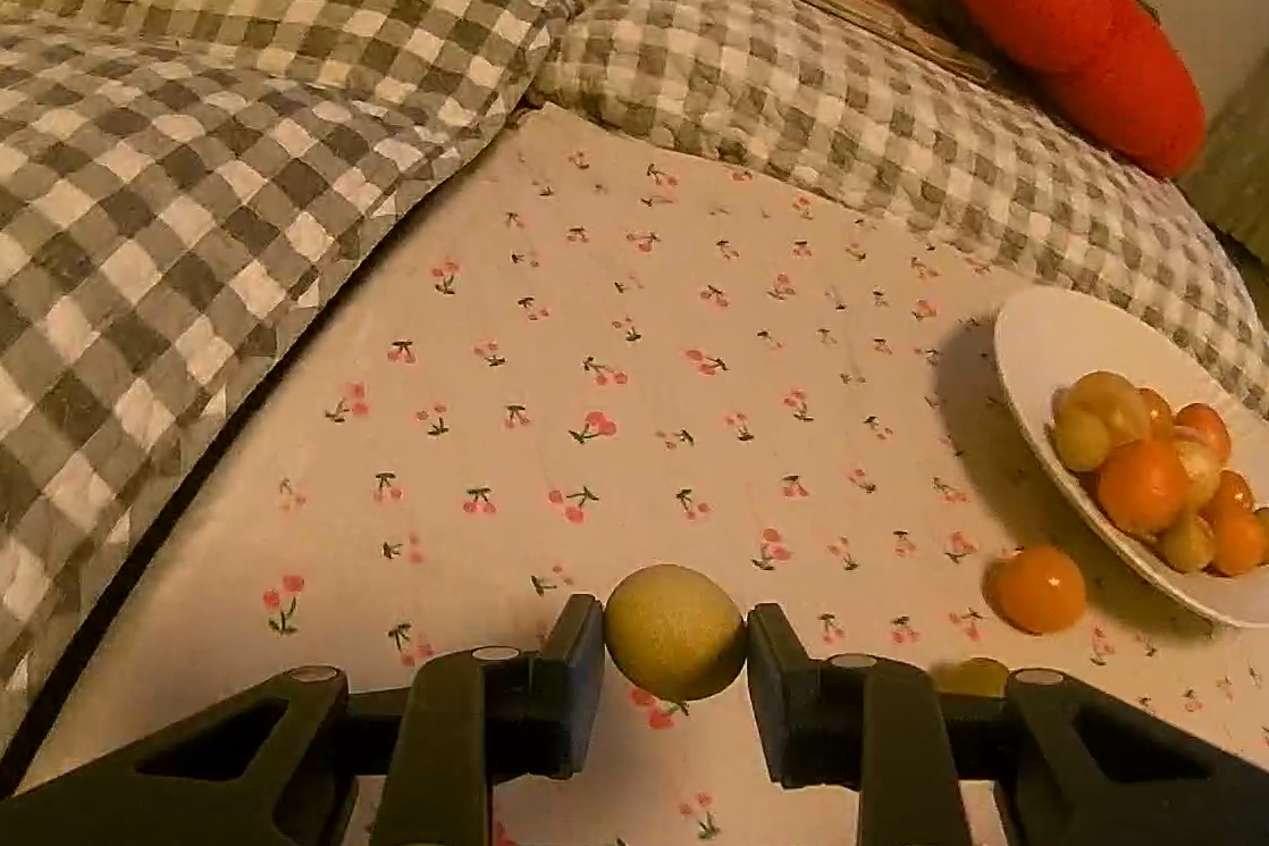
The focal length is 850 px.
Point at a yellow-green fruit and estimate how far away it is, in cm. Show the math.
Pixel: (675, 635)
Edge pixels: (675, 566), (675, 701)
Size in the image = 701 - 566 = 135 px
Actual size: about 2.5 cm
Distance = focal length * actual size / size in the image = 850 * 2.5 / 135 = 15.7 cm
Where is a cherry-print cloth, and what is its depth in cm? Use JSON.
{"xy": [613, 359], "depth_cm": 32.4}
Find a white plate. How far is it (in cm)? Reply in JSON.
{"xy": [1053, 338], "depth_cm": 39.4}
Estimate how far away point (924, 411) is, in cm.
36.8
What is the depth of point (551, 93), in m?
0.431
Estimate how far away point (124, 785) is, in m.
0.063
